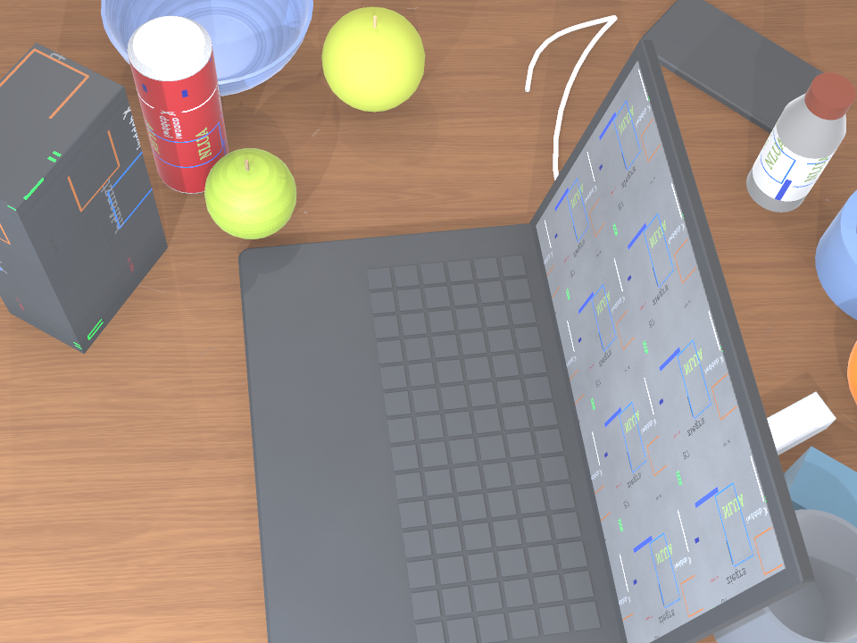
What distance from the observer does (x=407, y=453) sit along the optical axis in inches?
28.50

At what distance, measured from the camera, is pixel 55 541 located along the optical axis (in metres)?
0.70

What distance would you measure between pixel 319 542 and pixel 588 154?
0.974 ft

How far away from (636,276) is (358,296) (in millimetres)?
208

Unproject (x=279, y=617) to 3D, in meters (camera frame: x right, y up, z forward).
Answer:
(-0.089, -0.177, 0.672)

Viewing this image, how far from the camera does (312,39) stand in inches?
35.18

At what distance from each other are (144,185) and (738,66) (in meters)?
0.48

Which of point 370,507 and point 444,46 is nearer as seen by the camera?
point 370,507

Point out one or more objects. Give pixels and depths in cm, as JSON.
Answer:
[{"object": "phone", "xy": [729, 61], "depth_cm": 90.1}, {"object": "bottle", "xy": [801, 144], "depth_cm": 77.6}]

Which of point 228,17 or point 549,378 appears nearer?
point 549,378

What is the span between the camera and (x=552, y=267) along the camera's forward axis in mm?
774

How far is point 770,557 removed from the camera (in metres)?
0.53

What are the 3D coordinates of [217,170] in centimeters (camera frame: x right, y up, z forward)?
(-14.4, 10.3, 76.8)

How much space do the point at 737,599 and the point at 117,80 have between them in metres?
0.59

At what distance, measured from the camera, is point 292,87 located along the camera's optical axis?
0.87m

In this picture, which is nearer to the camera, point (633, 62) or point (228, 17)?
point (633, 62)

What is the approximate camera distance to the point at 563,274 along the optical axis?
2.478 feet

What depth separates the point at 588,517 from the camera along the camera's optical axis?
28.07 inches
